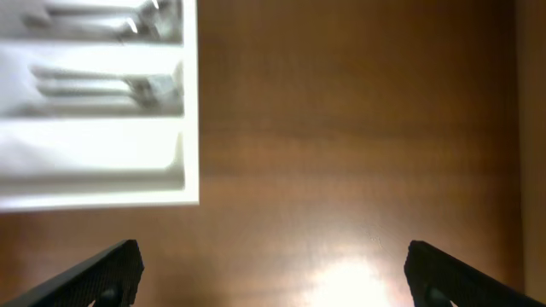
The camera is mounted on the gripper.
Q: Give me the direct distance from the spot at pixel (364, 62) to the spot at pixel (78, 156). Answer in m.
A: 0.485 m.
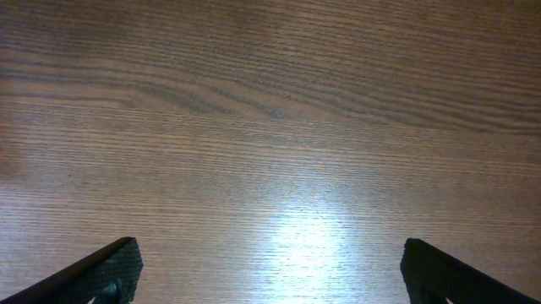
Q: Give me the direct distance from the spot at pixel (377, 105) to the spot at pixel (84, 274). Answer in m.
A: 0.188 m.
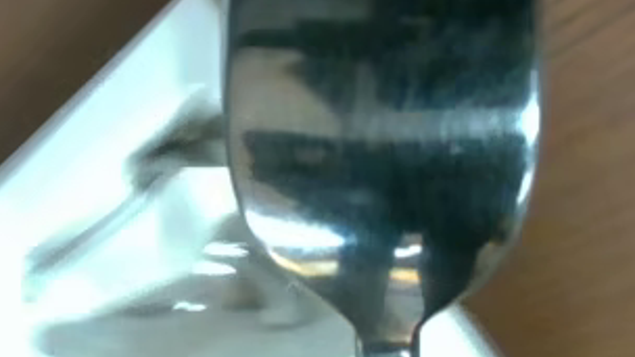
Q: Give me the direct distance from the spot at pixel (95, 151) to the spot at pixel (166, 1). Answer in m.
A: 0.060 m.
